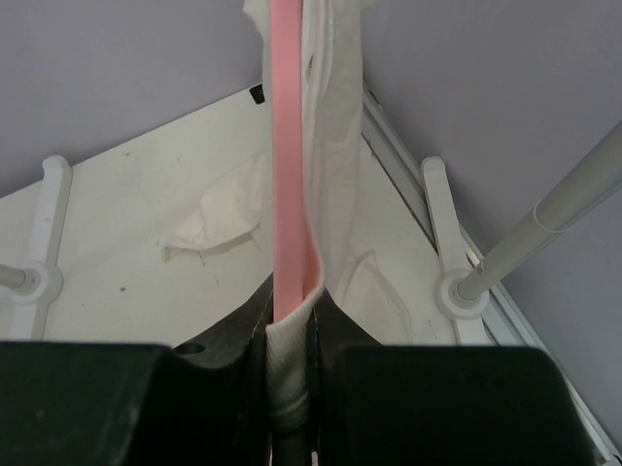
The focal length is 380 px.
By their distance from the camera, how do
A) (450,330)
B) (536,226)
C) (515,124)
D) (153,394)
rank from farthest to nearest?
(450,330) → (515,124) → (536,226) → (153,394)

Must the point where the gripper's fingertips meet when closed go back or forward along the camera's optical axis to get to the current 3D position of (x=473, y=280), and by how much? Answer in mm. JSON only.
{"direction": "forward", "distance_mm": 219}

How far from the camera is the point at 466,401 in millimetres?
32

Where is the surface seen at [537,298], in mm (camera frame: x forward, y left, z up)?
(453, -272, -72)

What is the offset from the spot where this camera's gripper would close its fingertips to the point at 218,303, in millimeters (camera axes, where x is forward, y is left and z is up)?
(341, 114, -67)

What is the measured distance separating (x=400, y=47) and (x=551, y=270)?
32.3cm

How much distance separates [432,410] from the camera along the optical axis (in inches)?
1.25

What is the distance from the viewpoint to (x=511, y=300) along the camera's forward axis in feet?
1.629

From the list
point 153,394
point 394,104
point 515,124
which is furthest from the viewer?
point 394,104

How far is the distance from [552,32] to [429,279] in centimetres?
28.7

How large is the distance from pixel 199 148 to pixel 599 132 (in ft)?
1.576

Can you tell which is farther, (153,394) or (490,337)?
(490,337)

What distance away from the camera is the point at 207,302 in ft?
1.614

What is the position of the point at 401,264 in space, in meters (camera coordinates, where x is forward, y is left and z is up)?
(0.489, -0.116, -0.033)

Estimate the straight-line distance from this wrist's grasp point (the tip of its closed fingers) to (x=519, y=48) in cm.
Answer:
30.5

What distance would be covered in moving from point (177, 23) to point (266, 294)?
47.1 centimetres

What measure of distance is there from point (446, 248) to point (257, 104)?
352mm

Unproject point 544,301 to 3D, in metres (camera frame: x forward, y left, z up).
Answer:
(0.444, -0.275, -0.074)

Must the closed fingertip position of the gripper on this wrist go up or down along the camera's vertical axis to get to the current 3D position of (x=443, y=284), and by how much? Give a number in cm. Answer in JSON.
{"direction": "down", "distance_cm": 3.8}

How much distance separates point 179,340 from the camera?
0.479m

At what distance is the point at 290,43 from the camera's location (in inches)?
3.57

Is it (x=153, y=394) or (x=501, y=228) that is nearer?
(x=153, y=394)

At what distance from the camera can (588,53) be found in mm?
268

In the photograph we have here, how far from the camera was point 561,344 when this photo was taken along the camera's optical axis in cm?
44.8

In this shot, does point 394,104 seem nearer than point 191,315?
No

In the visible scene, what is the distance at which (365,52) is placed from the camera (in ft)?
1.901

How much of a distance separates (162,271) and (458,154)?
411mm
